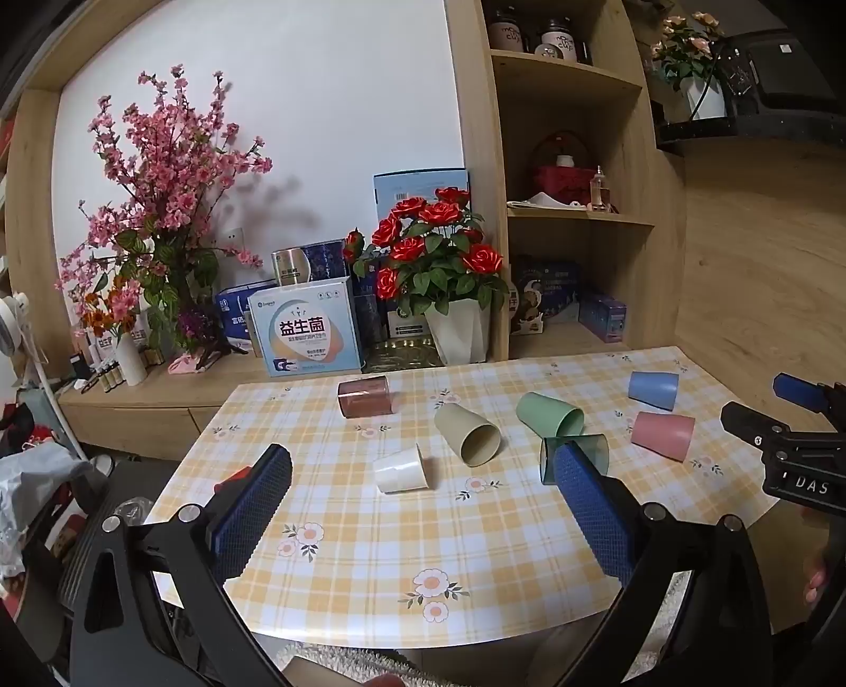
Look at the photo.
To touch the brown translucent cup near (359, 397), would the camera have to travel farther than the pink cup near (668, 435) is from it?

Yes

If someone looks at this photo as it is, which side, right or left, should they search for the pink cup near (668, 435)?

Right

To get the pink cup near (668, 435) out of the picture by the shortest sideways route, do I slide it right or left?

Right

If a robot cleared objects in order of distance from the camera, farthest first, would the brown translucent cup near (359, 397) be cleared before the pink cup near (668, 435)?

Yes

